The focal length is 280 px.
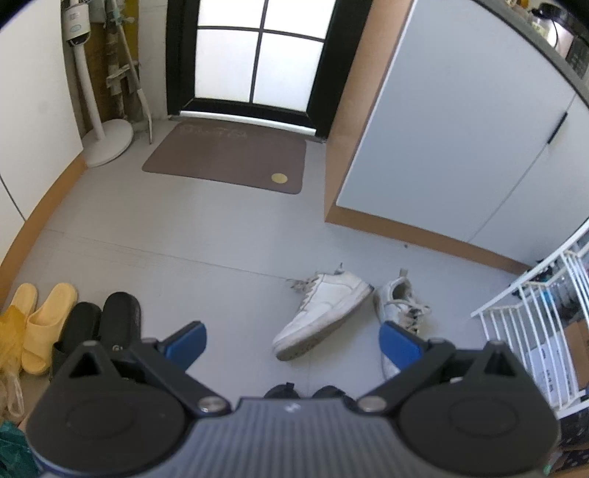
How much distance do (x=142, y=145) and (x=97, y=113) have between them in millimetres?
251

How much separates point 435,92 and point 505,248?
65.4cm

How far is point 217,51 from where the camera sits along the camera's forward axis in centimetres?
81.8

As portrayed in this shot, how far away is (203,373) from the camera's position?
0.52 m

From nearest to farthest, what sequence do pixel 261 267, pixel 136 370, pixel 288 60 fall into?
pixel 136 370 < pixel 261 267 < pixel 288 60

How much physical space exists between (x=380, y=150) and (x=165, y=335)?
2.148ft

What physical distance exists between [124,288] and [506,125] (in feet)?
3.35

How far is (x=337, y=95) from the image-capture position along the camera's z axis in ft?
3.07

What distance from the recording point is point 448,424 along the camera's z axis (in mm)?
44

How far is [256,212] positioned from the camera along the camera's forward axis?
0.81 m

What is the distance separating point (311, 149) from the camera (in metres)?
1.06

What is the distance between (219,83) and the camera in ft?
3.09

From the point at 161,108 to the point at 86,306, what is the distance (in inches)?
37.15

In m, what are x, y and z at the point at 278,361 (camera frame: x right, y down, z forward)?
(-0.030, 0.225, 0.566)

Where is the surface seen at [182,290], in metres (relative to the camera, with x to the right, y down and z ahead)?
(-0.265, 0.077, 0.621)

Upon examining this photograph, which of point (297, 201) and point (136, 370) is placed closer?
point (136, 370)

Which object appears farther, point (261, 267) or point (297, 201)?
point (297, 201)

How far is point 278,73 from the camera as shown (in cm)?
89.8

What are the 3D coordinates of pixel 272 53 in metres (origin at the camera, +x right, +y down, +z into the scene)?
(-0.078, -0.784, 0.824)

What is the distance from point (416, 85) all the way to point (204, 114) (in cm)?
92.8

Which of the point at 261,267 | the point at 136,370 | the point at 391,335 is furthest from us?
the point at 261,267

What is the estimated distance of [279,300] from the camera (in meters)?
0.65

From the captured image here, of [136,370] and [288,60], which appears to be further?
[288,60]
